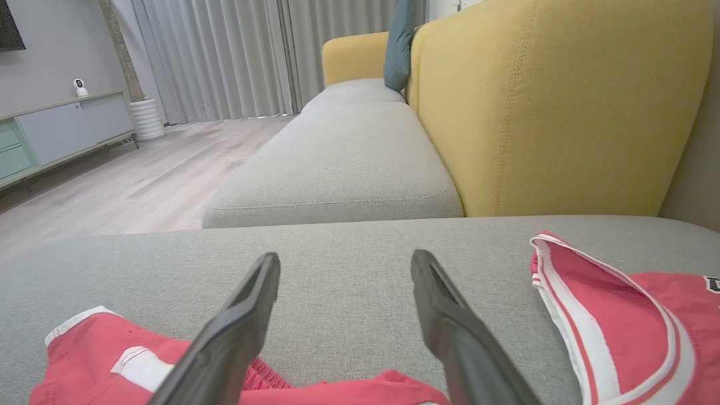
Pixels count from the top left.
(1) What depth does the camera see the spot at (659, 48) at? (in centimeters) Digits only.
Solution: 47.5
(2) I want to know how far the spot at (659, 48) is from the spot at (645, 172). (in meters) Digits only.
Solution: 0.186
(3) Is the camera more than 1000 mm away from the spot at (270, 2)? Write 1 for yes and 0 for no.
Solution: 1
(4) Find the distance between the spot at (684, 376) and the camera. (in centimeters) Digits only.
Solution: 19.2
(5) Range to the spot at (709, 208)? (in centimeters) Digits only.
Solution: 50.4
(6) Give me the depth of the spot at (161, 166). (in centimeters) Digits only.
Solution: 229.9
